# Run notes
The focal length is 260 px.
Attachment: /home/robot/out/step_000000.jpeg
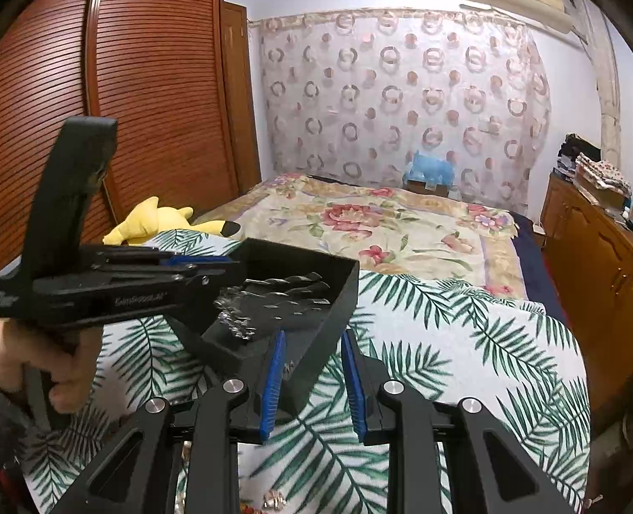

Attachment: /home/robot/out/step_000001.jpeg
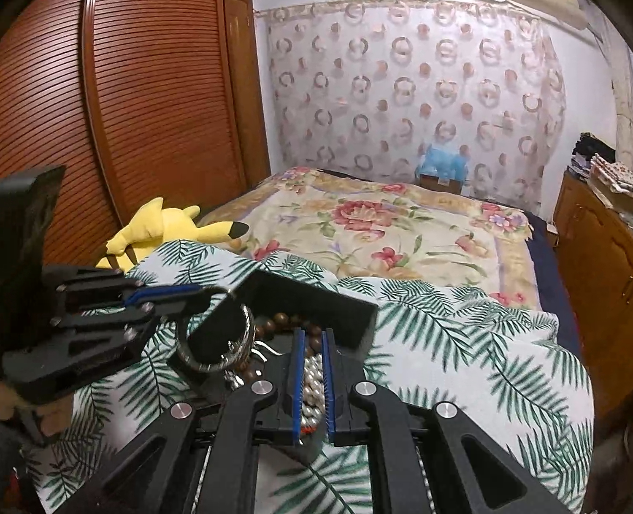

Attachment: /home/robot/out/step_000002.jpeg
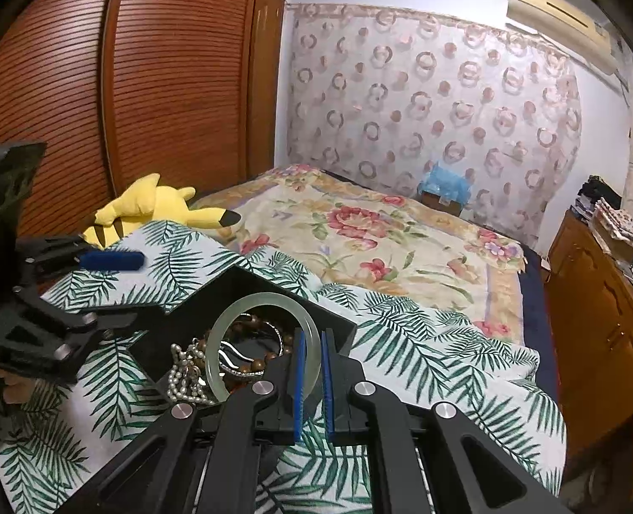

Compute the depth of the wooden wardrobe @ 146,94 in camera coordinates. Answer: 662 millimeters
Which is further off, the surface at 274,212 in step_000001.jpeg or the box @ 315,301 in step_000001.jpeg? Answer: the surface at 274,212 in step_000001.jpeg
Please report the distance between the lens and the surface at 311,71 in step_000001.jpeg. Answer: 1676 millimeters
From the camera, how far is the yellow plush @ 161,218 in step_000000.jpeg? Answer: 671 millimeters
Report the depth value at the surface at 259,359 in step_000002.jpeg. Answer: 206 millimeters
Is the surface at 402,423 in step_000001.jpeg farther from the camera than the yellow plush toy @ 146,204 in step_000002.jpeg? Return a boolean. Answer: false
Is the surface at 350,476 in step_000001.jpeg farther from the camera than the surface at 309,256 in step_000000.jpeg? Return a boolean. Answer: false
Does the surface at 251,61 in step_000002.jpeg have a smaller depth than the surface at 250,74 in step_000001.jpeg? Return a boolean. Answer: true
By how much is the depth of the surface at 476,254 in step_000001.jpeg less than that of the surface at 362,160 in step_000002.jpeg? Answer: 1141 millimeters
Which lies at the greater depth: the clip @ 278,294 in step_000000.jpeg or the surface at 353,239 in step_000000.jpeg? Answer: the surface at 353,239 in step_000000.jpeg
